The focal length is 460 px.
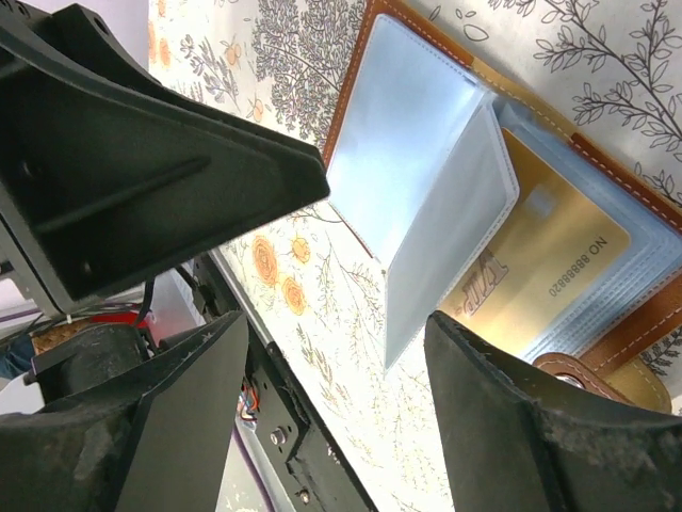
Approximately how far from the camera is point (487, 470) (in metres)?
0.085

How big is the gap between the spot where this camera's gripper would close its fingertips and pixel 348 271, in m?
0.109

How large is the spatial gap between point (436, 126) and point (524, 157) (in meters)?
0.038

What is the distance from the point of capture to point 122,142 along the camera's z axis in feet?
0.419

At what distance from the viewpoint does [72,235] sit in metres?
0.129

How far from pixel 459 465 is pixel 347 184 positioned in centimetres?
15.4

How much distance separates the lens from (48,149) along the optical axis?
0.407 ft

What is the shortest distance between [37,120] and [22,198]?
22 mm

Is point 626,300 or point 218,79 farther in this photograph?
point 218,79

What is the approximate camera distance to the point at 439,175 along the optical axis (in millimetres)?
177

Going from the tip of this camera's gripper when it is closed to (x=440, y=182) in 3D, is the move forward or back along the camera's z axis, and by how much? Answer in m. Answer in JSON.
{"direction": "forward", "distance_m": 0.023}

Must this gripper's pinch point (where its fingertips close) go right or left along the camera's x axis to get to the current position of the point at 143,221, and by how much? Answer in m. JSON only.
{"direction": "left", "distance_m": 0.055}

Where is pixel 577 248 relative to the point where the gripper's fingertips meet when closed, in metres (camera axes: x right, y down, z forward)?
(0.079, -0.023, 0.000)

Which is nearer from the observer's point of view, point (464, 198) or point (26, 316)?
point (464, 198)

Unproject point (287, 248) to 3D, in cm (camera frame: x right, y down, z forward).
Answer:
(-3.6, -0.5, 30.9)

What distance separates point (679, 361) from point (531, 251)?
5.4cm

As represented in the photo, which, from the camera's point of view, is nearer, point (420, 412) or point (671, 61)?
point (671, 61)

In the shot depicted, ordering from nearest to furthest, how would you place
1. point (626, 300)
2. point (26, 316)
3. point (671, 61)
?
point (671, 61), point (626, 300), point (26, 316)

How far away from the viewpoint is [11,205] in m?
0.115

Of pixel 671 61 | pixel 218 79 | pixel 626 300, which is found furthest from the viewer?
pixel 218 79

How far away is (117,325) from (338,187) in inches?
8.39

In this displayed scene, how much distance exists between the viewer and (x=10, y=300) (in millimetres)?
613

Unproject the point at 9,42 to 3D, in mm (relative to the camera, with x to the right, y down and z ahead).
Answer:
(-80, -51, 109)

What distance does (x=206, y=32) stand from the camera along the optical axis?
0.331 m

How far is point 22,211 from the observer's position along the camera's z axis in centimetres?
11.7

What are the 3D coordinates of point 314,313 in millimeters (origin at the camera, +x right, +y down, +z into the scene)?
(-17, 37, 300)

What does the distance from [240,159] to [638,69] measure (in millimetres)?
113
